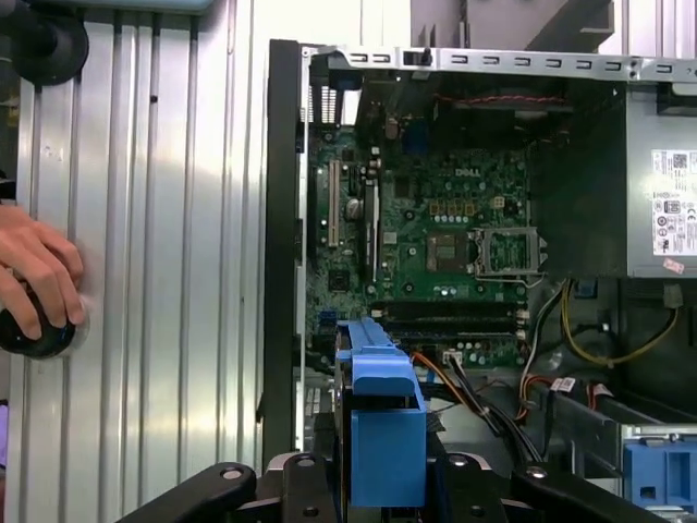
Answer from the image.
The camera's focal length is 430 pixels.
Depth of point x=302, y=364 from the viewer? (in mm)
roughly 286 millimeters
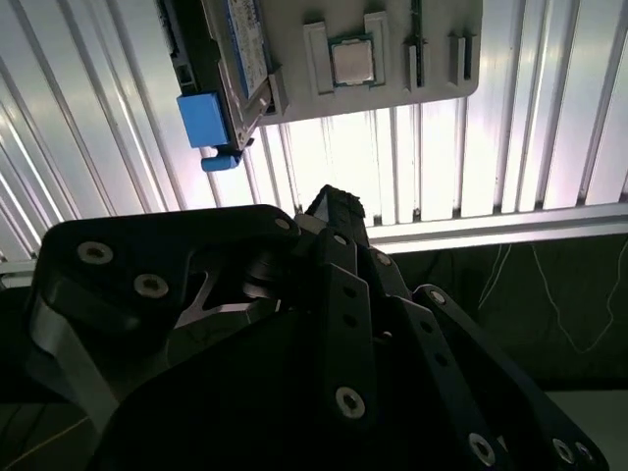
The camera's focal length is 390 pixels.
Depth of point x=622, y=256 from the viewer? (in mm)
roughly 1364 millimeters
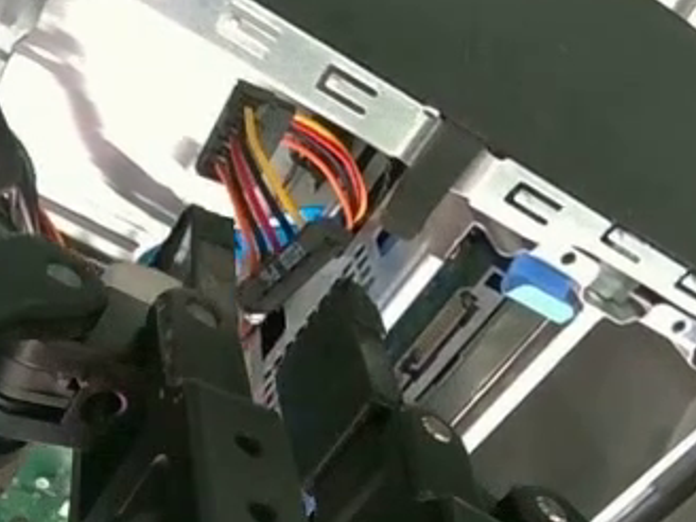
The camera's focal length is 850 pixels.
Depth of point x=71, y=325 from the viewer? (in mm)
roughly 103 millimeters
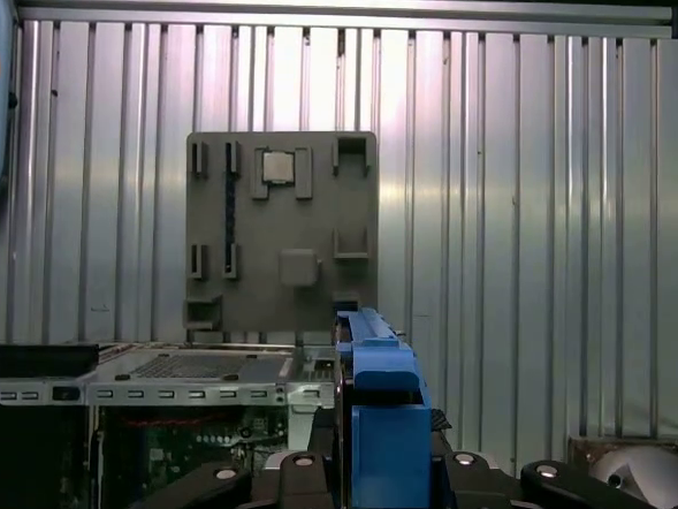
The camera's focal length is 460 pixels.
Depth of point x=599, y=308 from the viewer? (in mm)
roughly 508 millimeters
